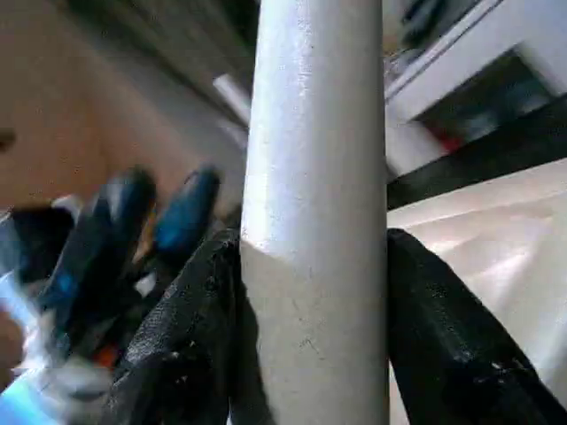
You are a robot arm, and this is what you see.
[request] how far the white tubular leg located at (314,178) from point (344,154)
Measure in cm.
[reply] About 1.1 cm, straight-line.
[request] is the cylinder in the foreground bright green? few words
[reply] No, it's whitish.
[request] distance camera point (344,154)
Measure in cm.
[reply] Around 9.4 cm.
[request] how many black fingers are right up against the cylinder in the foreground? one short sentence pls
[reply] There are two black fingers against the cylinder.
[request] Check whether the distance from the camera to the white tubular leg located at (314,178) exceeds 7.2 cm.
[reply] yep
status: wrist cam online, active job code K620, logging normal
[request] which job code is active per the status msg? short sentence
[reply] The active job code is K620.
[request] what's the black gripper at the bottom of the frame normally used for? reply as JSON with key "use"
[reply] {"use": "grasping and holding objects"}
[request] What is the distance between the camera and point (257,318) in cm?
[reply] I'd say 8.9 cm.
